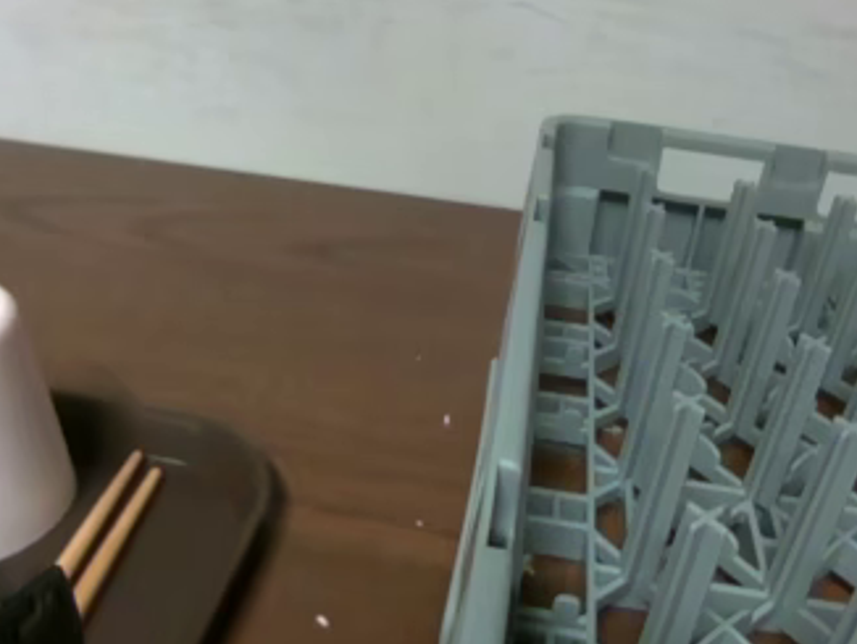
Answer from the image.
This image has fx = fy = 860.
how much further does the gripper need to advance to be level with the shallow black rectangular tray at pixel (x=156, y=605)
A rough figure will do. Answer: approximately 6 in
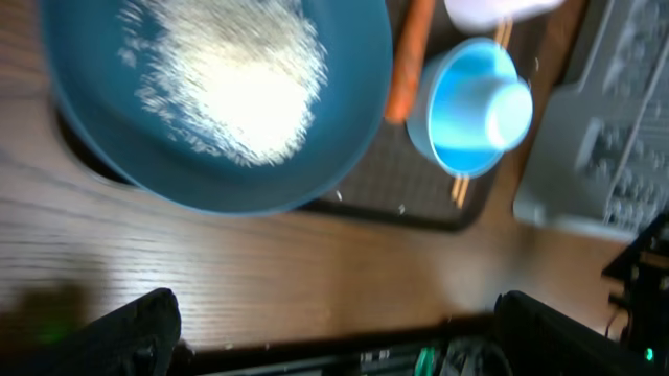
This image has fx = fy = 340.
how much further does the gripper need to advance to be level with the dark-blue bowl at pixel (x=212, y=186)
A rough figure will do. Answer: approximately 6 in
